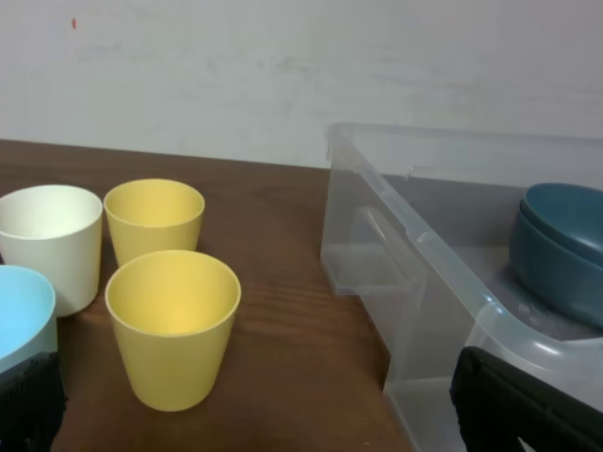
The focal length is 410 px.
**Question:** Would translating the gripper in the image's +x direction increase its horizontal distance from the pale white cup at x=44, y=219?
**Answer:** Yes

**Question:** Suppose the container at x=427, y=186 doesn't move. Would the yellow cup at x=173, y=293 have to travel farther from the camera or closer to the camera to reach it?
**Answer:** farther

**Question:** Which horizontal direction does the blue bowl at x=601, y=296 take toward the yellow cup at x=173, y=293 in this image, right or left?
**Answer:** left

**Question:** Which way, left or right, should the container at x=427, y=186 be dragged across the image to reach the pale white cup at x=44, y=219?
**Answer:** left

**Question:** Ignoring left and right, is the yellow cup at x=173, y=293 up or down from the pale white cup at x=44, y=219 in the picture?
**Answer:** down

